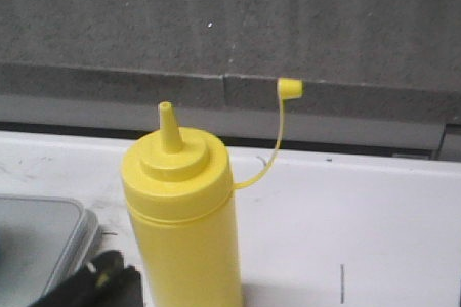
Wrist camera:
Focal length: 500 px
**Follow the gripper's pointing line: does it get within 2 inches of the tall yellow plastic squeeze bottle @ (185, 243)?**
no

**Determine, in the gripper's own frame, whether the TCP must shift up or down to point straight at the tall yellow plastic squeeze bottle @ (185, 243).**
down

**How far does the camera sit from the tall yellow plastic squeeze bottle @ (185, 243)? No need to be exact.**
~11 inches

